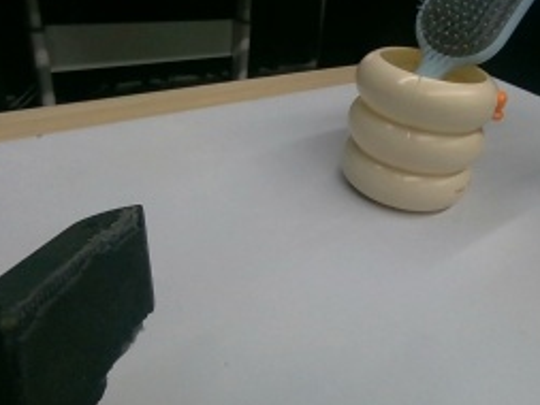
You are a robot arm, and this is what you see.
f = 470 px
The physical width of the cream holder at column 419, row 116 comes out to 96 mm.
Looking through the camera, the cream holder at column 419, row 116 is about 301 mm away.
